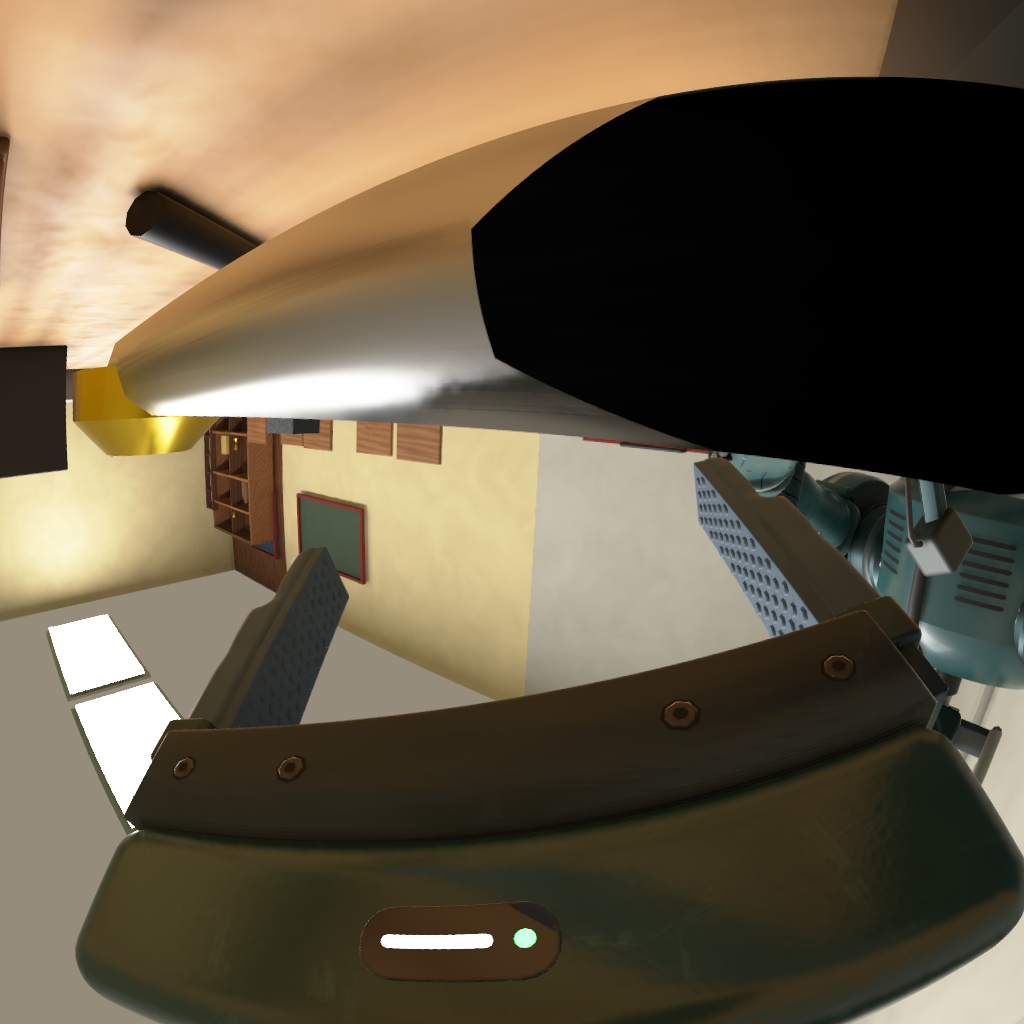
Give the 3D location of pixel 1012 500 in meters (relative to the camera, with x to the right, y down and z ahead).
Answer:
(0.467, -0.011, 0.335)

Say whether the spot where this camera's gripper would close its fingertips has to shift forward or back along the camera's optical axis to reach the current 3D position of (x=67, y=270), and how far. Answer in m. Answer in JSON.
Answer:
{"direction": "forward", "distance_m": 0.019}

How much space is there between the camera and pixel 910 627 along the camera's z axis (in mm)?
66

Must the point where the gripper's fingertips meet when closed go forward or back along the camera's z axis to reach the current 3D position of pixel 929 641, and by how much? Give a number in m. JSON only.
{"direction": "forward", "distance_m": 0.252}

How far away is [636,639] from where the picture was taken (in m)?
3.493

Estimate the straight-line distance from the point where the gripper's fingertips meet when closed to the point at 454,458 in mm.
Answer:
4140

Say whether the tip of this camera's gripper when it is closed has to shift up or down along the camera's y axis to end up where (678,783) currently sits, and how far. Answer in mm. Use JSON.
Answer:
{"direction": "down", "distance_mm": 22}

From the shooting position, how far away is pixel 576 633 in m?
3.775

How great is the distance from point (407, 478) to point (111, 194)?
456.3 centimetres

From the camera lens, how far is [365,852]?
48 mm

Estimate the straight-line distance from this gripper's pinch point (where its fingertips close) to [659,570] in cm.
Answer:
334.7

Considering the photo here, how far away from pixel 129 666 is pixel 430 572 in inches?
123.85

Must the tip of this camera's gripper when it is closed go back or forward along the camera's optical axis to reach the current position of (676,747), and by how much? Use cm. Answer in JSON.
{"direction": "back", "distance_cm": 10.1}

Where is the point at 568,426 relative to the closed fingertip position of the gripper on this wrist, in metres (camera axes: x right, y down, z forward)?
(0.003, -0.010, -0.131)

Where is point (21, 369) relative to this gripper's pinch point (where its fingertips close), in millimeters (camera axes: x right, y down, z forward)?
(-484, -147, 194)

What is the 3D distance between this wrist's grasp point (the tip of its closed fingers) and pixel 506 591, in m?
4.003

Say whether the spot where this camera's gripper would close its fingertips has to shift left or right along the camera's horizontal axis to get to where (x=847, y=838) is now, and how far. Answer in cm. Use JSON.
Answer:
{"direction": "right", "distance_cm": 3.1}

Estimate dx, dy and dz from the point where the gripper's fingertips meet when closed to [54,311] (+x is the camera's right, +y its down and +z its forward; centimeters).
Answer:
(-30.9, -14.2, 9.0)

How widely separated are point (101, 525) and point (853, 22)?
753.2cm

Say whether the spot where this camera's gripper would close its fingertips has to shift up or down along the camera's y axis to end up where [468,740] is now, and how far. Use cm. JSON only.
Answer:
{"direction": "down", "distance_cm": 2.1}
